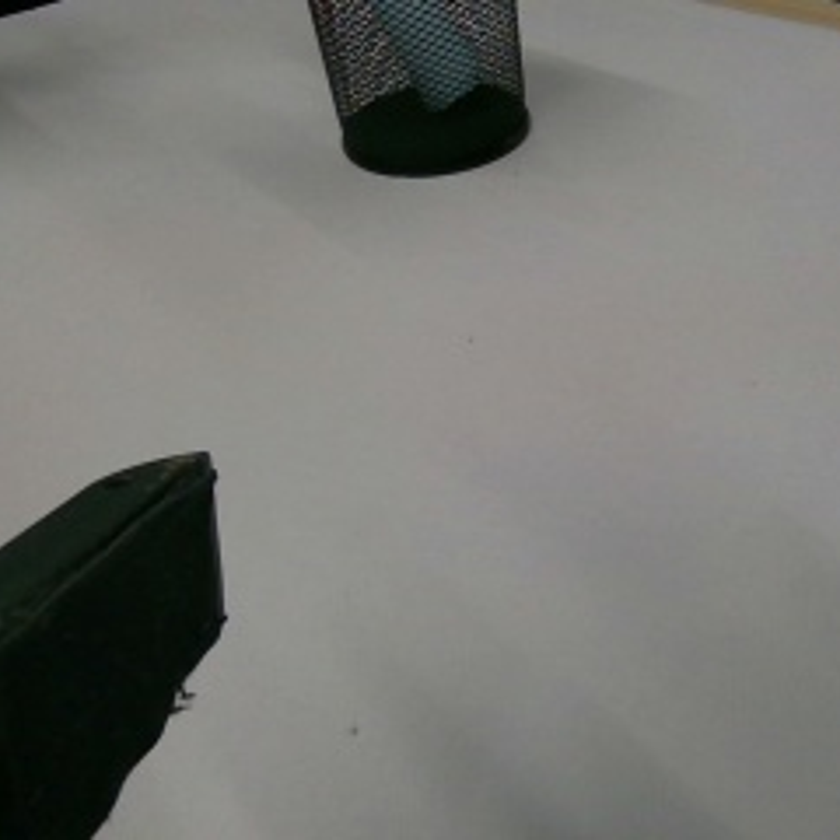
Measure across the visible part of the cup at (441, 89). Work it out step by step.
Actual span ≈ 7.6 cm
Endpoints: (334, 89), (523, 89)
Span in the image = 523 − 334 = 189 px
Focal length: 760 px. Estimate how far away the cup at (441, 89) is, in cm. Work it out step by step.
Depth = focal length × actual span / span in the image = 760 × 7.6 / 189 = 30.6 cm
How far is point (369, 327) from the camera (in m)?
0.245
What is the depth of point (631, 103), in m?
0.342
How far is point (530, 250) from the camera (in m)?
0.267
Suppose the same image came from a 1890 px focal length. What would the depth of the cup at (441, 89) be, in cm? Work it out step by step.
Depth = focal length × actual span / span in the image = 1890 × 7.6 / 189 = 76.0 cm
